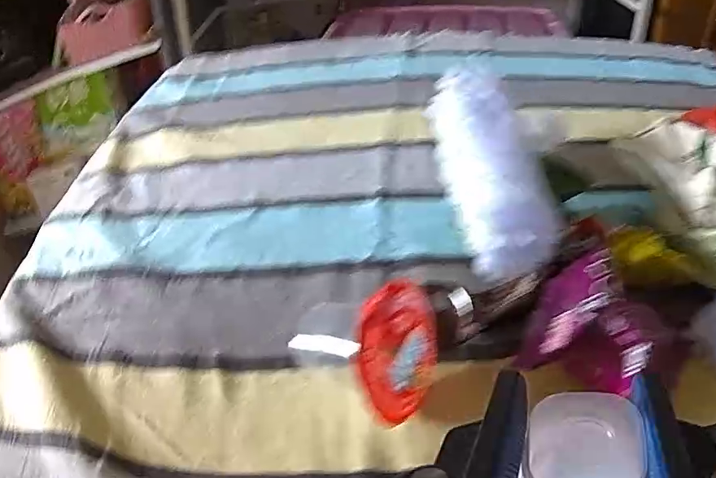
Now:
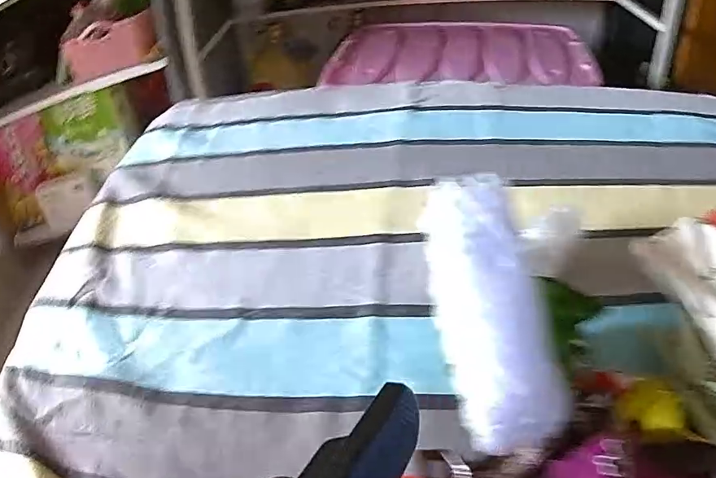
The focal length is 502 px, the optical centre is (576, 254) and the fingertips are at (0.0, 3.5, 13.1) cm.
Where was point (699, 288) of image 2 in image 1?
[673, 166]
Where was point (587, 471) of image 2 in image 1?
[580, 277]
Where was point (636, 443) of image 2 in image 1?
[623, 271]
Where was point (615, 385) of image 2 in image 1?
[603, 231]
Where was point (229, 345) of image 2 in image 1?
[243, 229]
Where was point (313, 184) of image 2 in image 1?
[320, 109]
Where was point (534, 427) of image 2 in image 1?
[530, 251]
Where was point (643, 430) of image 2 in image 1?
[629, 264]
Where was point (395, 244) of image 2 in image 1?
[399, 148]
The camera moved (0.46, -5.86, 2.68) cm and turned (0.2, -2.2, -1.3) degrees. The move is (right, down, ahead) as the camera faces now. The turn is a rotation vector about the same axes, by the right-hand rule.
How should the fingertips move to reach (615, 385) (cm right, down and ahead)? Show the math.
In image 1: (603, 231)
Lens distortion: small
Without the rotation = (603, 231) rotated by (-0.2, 2.2, 1.3) degrees = (623, 234)
Parallax in y = 234 − 385 = -151 px
Pixels from centre = 234 − 254 = -20 px
Depth = (focal length × move down − pixels from centre × move ahead) / parallax = (502 × (-5.86) − (-20) × 2.68) / (-151) = (-2941.72 − (-53.6)) / (-151) = -2888.12 / (-151) = 19.1 cm
Right of the camera = (x − centre x) × depth / focal length = (615 − 576) × 19.1 / 502 = 1.5 cm
Down from the camera = (y − centre y) × depth / focal length = (385 − 254) × 19.1 / 502 = 5.0 cm
Offset = (right, down, depth) − fingertips = (1.5, 5.0, 19.1) − (0.0, 3.5, 13.1) = (1.5, 1.5, 6.0) cm
Between the fingers? no
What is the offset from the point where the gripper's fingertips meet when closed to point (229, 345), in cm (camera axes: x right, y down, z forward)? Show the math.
In image 1: (243, 229)
Lens distortion: too large to triangulate
Depth ≈ 19.4 cm
Right of the camera ≈ -16.5 cm
Down from the camera ≈ 4.3 cm
Offset = (right, down, depth) − fingertips = (-16.5, 4.3, 19.4) − (0.0, 3.5, 13.1) = (-16.5, 0.8, 6.3) cm
Between the fingers? no
